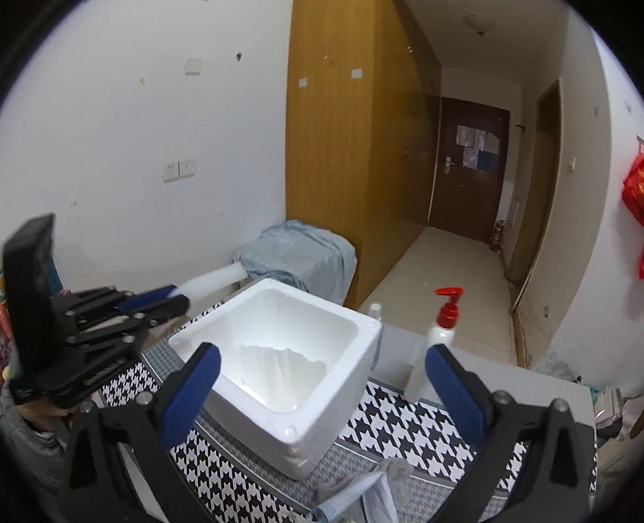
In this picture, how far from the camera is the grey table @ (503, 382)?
approximately 0.342 metres

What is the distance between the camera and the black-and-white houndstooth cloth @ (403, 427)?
approximately 0.301 metres

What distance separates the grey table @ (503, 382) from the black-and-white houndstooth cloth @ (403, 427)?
approximately 0.231 metres

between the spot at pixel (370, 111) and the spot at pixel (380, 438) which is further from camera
the spot at pixel (370, 111)

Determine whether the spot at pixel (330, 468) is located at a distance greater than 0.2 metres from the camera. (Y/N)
Y

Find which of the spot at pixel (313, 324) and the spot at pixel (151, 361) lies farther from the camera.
the spot at pixel (151, 361)

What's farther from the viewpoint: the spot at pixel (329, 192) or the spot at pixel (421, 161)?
the spot at pixel (421, 161)

